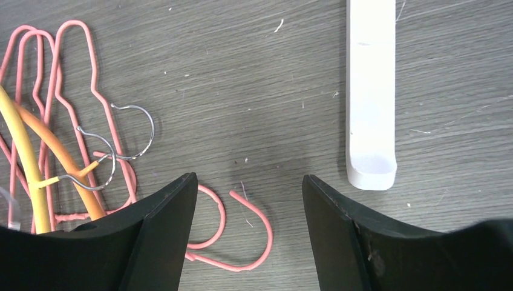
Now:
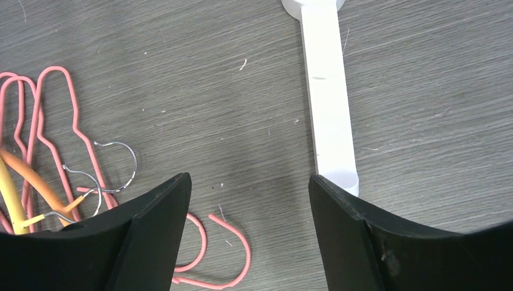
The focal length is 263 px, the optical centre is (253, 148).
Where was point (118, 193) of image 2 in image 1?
[134, 161]
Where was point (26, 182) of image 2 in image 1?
[43, 143]
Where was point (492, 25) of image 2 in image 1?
out of view
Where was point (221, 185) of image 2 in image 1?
[245, 160]
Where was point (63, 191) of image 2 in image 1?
[79, 155]
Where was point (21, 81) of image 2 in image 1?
[40, 36]
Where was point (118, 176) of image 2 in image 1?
[136, 143]
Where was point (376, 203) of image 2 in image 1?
[422, 194]
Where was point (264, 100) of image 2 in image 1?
[299, 68]
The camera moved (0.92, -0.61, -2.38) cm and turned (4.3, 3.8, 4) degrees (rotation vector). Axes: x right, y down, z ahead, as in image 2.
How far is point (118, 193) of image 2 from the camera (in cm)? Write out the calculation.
Same point in image 1: (134, 161)
Lens distortion: small
With the camera's turn undone = (134, 161) rotated by (-4.3, -3.8, -4) degrees = (113, 191)
Parallax in x = 113 - 118 = -5 px, too small to triangulate
Estimated depth ≈ 25.1 cm
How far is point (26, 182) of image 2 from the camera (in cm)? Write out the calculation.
Same point in image 1: (43, 143)
Lens distortion: small
With the camera's turn undone = (43, 143) rotated by (-4.3, -3.8, -4) degrees = (13, 179)
Parallax in x = 13 - 26 = -13 px
Pixels from centre = 13 - 253 = -240 px
Depth = (focal length × move right - pixels from centre × move ahead) / parallax = (263 × 0.92 - (-240) × (-2.38)) / (-13) = (241.96 - 571.2) / (-13) = -329.24 / (-13) = 25.3 cm
